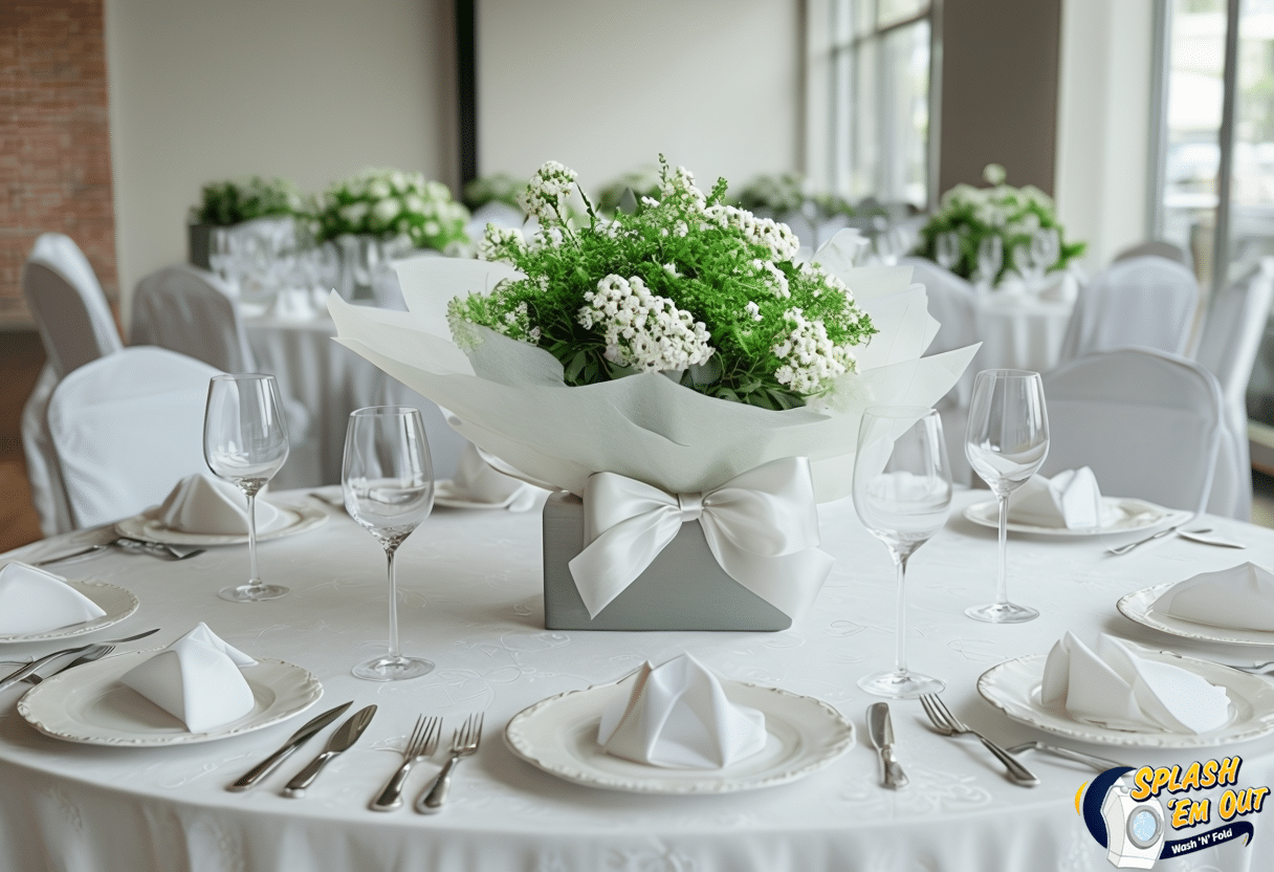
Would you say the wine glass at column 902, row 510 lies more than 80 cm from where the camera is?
Yes.
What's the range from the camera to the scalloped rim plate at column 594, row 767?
138.1 cm.
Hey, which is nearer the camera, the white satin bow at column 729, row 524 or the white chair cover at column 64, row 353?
The white satin bow.
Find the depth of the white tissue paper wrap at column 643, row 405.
165.8 cm.
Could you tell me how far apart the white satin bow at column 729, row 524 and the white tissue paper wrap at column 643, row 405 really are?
13.3 cm.
